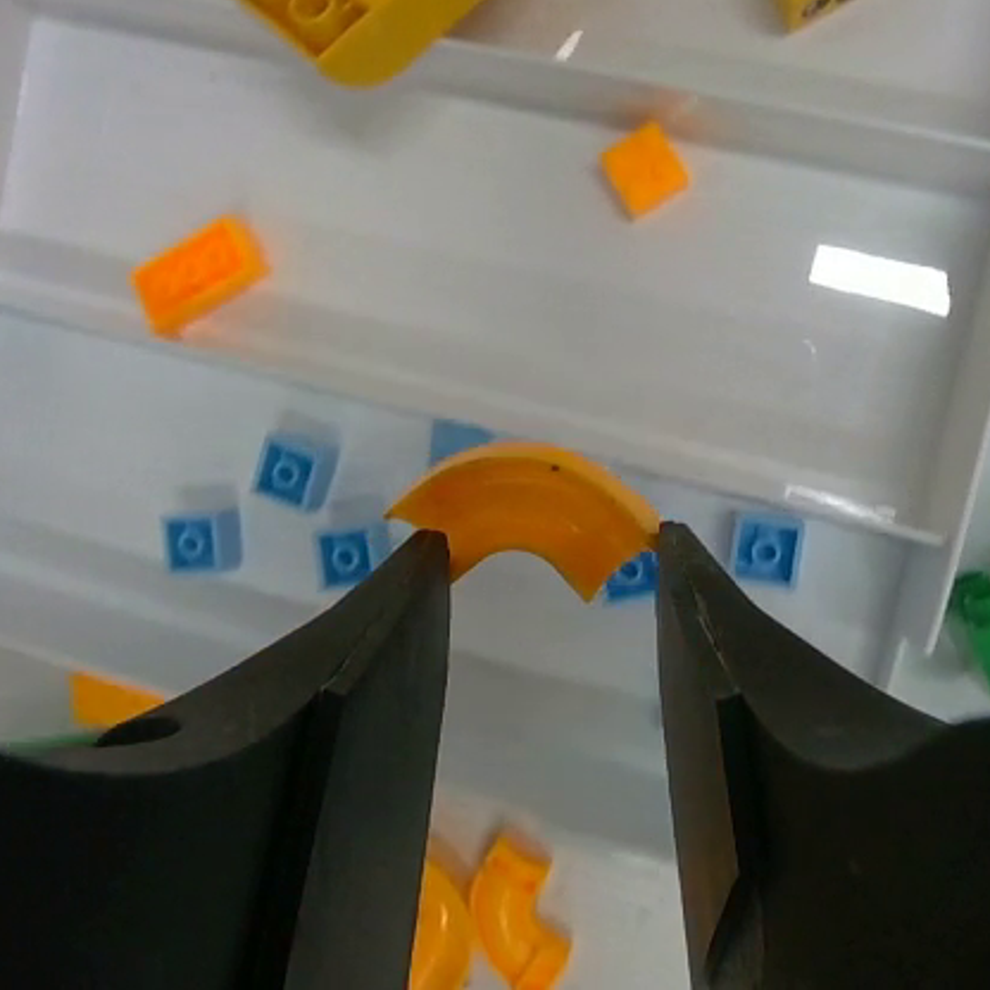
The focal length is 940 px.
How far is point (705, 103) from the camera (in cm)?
20.3
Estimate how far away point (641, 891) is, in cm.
24.2
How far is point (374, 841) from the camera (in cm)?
9.1
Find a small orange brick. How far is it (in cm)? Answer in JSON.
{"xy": [643, 167], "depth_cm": 22.0}
